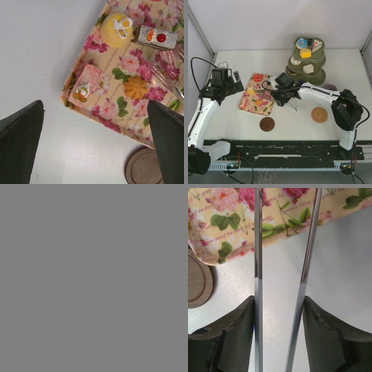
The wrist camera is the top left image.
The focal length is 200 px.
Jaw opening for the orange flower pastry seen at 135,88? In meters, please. Approximately 0.039 m.
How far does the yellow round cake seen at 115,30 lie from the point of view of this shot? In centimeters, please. About 29.8 cm from the camera.
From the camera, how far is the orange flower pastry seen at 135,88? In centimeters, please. 34.0 cm, roughly.
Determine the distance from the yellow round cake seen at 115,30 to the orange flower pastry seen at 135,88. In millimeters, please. That's roughly 106 mm.
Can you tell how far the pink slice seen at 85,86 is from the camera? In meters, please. Roughly 0.292 m.
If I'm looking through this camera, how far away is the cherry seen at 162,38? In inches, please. About 12.1 in.
